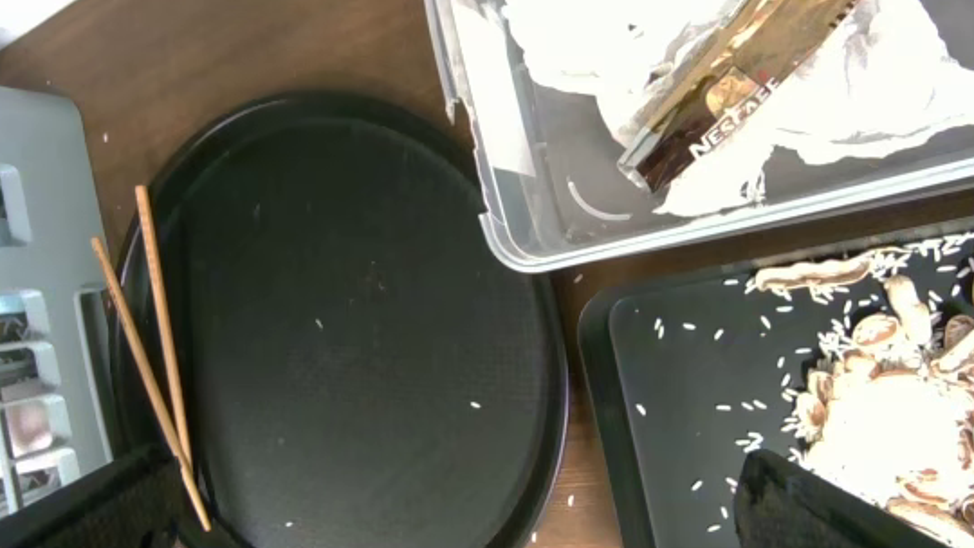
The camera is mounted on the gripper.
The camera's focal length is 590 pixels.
Prompt: Is the tool tip left of the shallow black tray at 682,374?
Response: Yep

Prompt: How far does the hand have to reach forward to get level with the shallow black tray at 682,374?
Response: 187mm

